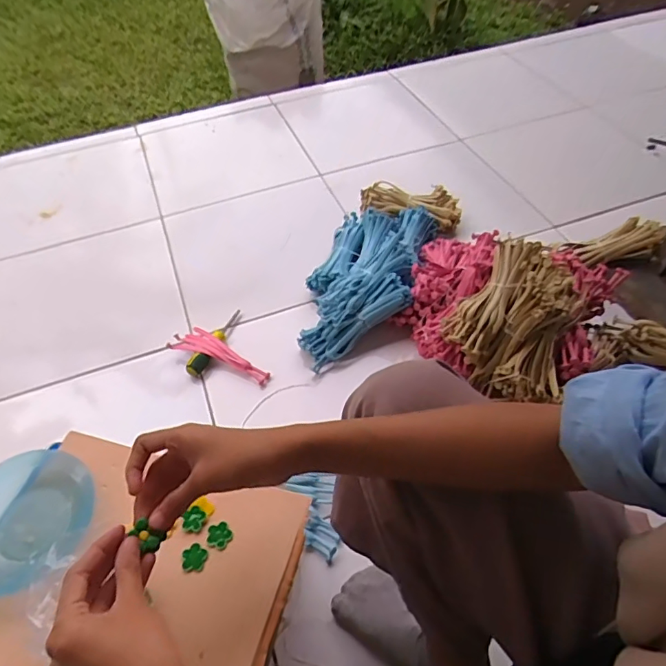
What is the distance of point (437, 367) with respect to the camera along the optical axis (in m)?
0.435

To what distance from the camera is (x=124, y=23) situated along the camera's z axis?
7.752ft

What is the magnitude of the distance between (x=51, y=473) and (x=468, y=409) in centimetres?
40.3

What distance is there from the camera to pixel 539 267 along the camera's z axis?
72.3 cm

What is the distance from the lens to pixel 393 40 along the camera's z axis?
1969mm

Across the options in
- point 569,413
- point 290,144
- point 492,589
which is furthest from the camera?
point 290,144

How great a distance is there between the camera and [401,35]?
6.665 feet

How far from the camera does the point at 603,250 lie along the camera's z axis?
34.32 inches

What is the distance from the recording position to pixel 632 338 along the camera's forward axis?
0.793 meters

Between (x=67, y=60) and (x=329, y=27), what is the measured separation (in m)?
1.113

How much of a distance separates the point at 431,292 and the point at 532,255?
6.61 inches

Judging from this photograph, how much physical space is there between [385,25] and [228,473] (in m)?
2.231

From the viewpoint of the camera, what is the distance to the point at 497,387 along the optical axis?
736 mm

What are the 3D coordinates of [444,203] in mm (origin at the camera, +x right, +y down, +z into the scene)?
(226, -261, 1005)

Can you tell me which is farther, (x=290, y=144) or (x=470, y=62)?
(x=470, y=62)

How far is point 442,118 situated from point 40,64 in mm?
1718

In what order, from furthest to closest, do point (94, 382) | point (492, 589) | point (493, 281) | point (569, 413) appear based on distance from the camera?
point (94, 382) > point (493, 281) > point (492, 589) > point (569, 413)

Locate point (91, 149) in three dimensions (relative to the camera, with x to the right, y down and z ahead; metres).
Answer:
(-0.624, -0.473, 1.280)

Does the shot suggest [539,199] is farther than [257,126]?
Yes

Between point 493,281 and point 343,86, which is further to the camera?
point 343,86

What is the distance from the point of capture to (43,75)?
2017 millimetres

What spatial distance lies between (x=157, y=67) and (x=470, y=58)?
133.7 cm

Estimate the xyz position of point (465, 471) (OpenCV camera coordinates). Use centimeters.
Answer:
(9.8, 10.3, 36.7)
